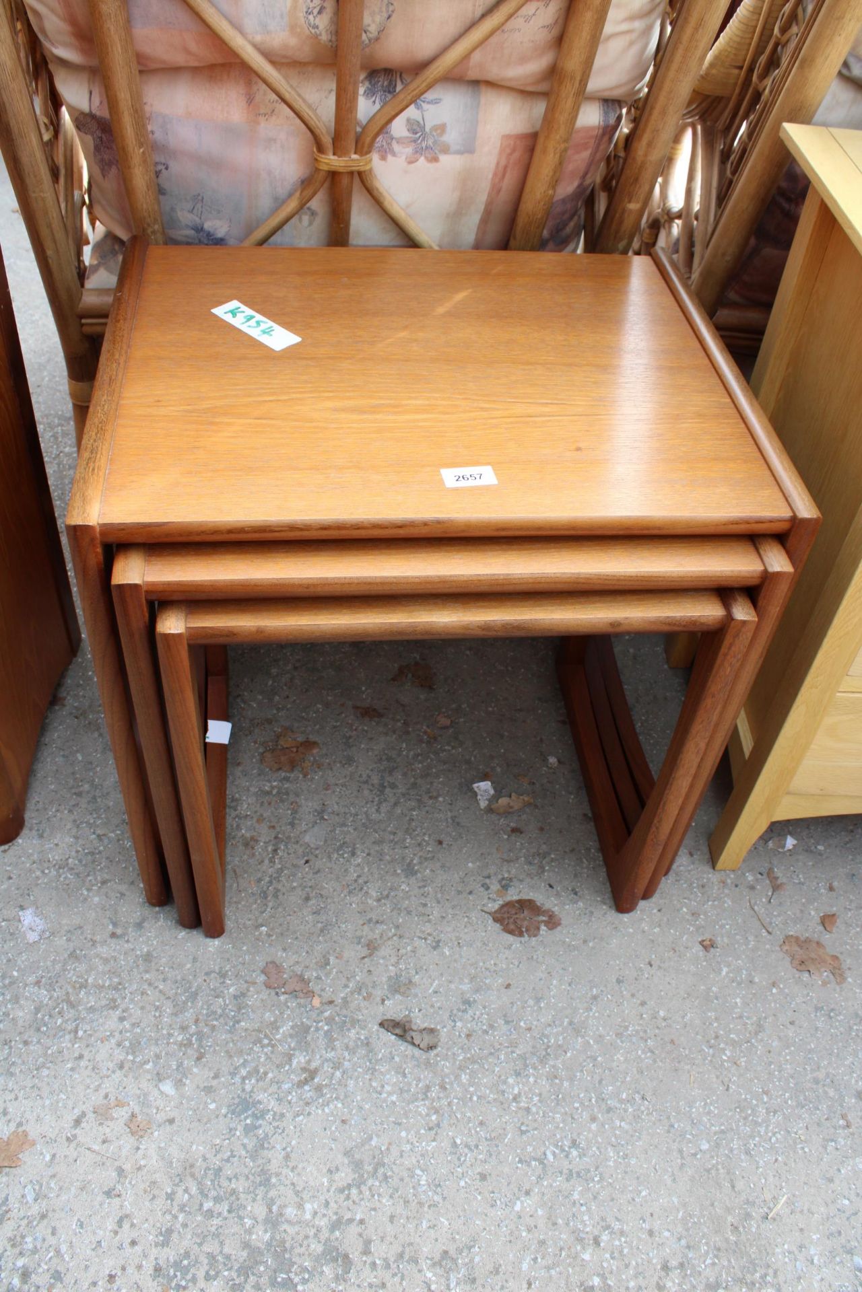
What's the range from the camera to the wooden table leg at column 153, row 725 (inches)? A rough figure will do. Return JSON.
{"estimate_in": 48}
